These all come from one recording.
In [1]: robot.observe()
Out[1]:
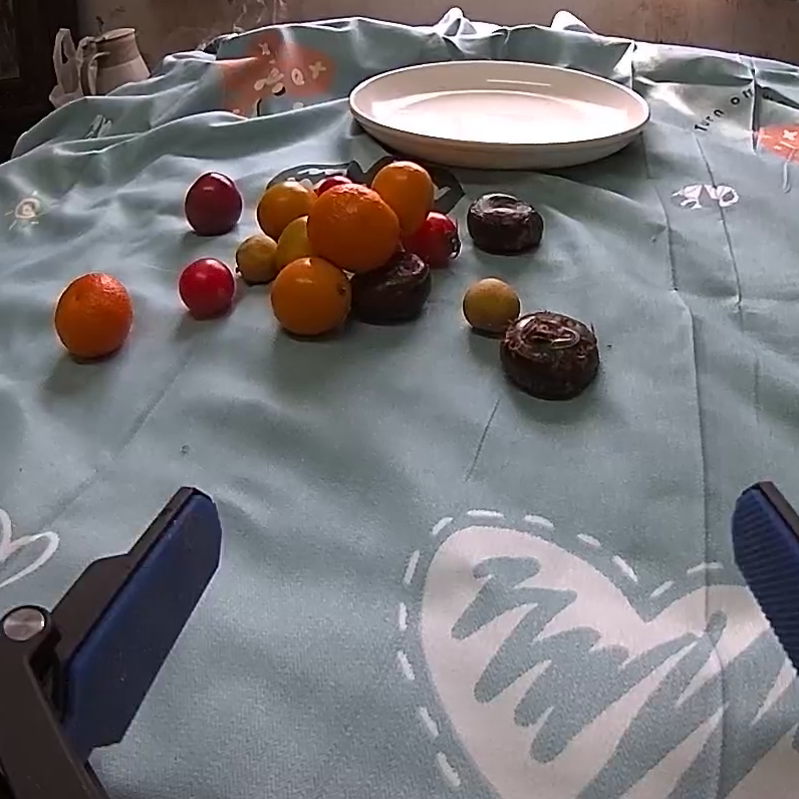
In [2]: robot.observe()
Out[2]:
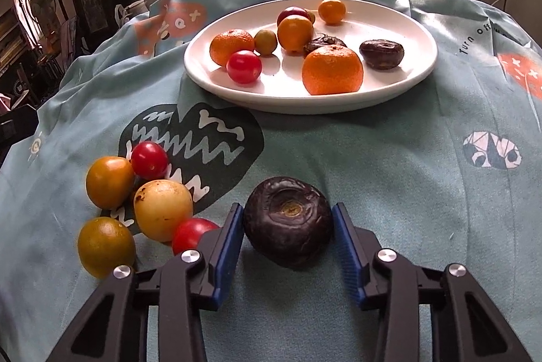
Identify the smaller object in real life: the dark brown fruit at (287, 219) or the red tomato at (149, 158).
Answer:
red tomato
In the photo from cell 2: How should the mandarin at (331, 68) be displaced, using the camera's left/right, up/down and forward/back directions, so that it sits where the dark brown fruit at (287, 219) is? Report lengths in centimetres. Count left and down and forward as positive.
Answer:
(2.9, 8.6, -4.8)
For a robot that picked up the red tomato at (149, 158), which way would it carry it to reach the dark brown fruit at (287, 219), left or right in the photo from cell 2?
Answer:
right
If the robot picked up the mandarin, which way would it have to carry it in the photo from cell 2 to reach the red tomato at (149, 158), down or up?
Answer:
down
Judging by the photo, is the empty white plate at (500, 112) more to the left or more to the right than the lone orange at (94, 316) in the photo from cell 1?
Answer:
right
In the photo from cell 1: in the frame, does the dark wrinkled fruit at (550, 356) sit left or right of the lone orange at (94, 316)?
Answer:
right
